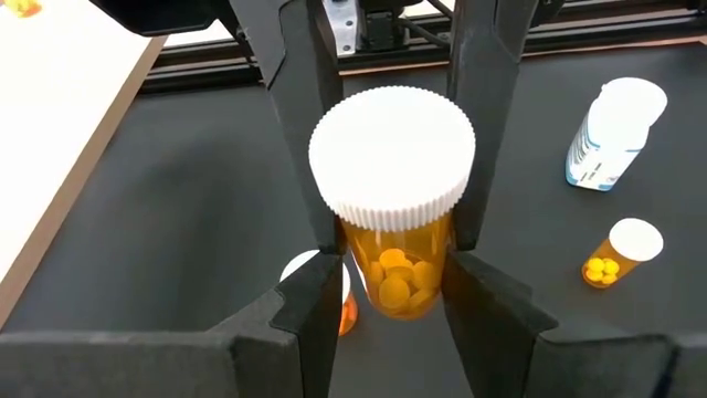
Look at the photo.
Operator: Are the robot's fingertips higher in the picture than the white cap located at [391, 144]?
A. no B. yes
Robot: A
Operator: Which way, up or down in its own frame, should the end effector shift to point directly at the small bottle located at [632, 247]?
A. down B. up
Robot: A
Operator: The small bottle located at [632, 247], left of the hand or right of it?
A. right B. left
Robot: A
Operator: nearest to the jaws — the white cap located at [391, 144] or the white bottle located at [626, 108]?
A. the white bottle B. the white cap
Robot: B
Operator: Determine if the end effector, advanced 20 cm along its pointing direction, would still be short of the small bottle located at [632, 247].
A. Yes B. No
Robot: B
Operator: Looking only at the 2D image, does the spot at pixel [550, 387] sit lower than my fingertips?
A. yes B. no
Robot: A
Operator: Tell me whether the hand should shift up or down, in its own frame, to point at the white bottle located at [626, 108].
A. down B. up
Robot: B
